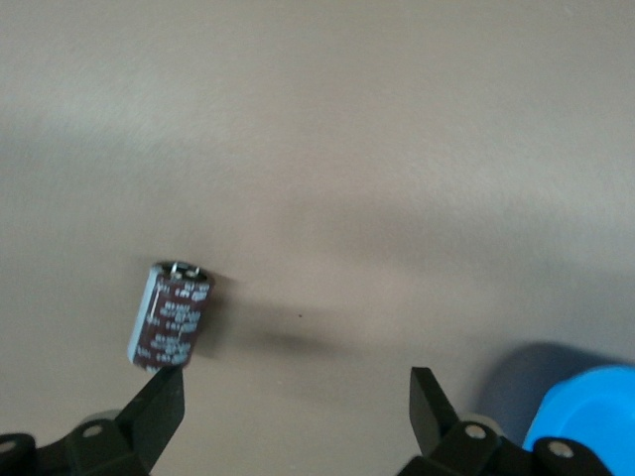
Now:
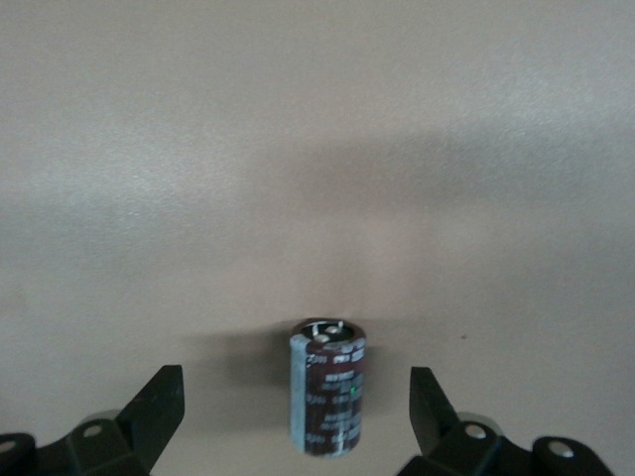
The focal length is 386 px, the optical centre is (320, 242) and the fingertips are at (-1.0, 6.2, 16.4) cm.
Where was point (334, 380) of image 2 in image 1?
[171, 309]
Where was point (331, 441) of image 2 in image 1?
[156, 359]
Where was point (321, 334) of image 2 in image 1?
[177, 271]
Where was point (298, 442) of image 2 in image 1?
[130, 353]
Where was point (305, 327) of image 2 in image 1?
[167, 263]
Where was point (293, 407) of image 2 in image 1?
[136, 322]
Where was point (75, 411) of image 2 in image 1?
out of view
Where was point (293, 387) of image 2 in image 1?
[140, 306]
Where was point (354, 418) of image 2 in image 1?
[181, 346]
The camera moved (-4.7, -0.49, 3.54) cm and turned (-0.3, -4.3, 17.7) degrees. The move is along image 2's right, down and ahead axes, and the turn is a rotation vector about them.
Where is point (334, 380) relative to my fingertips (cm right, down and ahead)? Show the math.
Same point in image 1: (171, 309)
Lens distortion: small
Without the rotation = (171, 309) rotated by (0.3, 4.3, -17.7) degrees = (229, 342)
Parallax in x = 229 - 334 = -105 px
Pixels from centre = 229 - 320 = -91 px
Depth = (focal length * move right - pixels from centre * move ahead) / parallax = (386 * (-4.7) - (-91) * 3.54) / (-105) = (-1814.2 - (-322.14)) / (-105) = -1492.06 / (-105) = 14.2 cm
Right of the camera = (x - centre x) * depth / focal length = (334 - 320) * 14.2 / 386 = 0.5 cm
Down from the camera = (y - centre y) * depth / focal length = (380 - 242) * 14.2 / 386 = 5.1 cm
Offset = (right, down, depth) - fingertips = (0.5, 5.1, 14.2) - (-1.0, 6.2, 16.4) = (1.5, -1.1, -2.2) cm
Would the fingertips close on that exact spot? maybe
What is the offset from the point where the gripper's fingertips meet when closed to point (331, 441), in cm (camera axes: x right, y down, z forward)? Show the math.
Same point in image 1: (156, 359)
Lens distortion: small
Without the rotation = (156, 359) rotated by (0.3, 4.3, -17.7) degrees = (230, 393)
Parallax in x = 230 - 331 = -101 px
Pixels from centre = 230 - 320 = -90 px
Depth = (focal length * move right - pixels from centre * move ahead) / parallax = (386 * (-4.7) - (-90) * 3.54) / (-101) = (-1814.2 - (-318.6)) / (-101) = -1495.6 / (-101) = 14.8 cm
Right of the camera = (x - centre x) * depth / focal length = (331 - 320) * 14.8 / 386 = 0.4 cm
Down from the camera = (y - centre y) * depth / focal length = (441 - 242) * 14.8 / 386 = 7.6 cm
Offset = (right, down, depth) - fingertips = (0.4, 7.6, 14.8) - (-1.0, 6.2, 16.4) = (1.4, 1.4, -1.6) cm
Would the fingertips close on that exact spot? maybe
